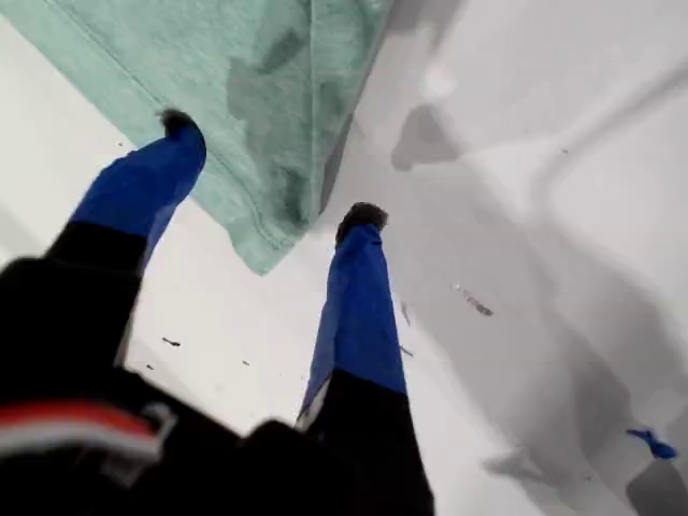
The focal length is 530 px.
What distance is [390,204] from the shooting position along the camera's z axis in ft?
0.561

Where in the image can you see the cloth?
(216, 55)
